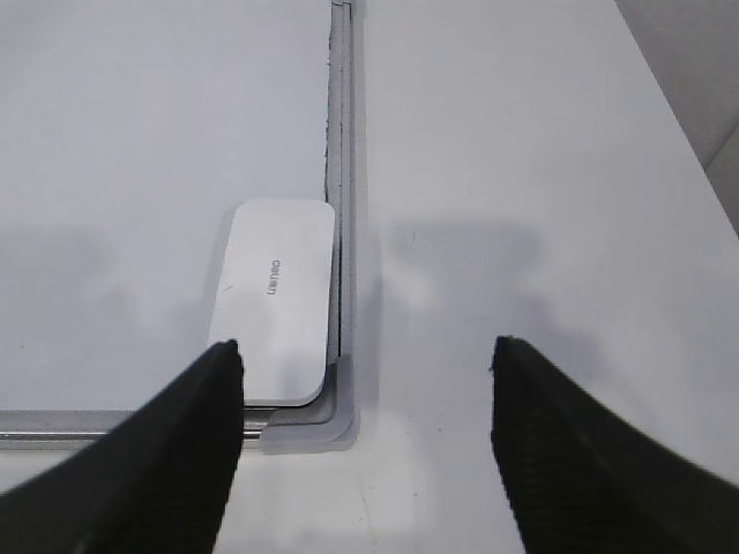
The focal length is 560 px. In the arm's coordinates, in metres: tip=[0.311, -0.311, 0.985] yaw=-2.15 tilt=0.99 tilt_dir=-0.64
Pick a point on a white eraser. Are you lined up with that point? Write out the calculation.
White eraser: pixel (270, 308)
Spot straight below the gripper: (328, 515)
Gap right in the picture ≈ -0.034 m
Gap up in the picture ≈ 0.095 m
Picture right, in the arm's axes = (cos(yaw), sin(yaw)) = (cos(-2.15), sin(-2.15)) = (-0.547, -0.837)
Picture up, in the arm's axes = (-sin(yaw), cos(yaw)) = (0.837, -0.547)
Move = gap right × picture right + gap up × picture up = -0.034 × (-0.547, -0.837) + 0.095 × (0.837, -0.547) = (0.098, -0.024) m
Target = tip + move = (0.311, -0.311) + (0.098, -0.024) = (0.409, -0.335) m
Distance to move = √(0.098² + (-0.024)²) = 0.101 m
Lined up (within 0.02 m)? 0.101 ≥ 0.02, so no
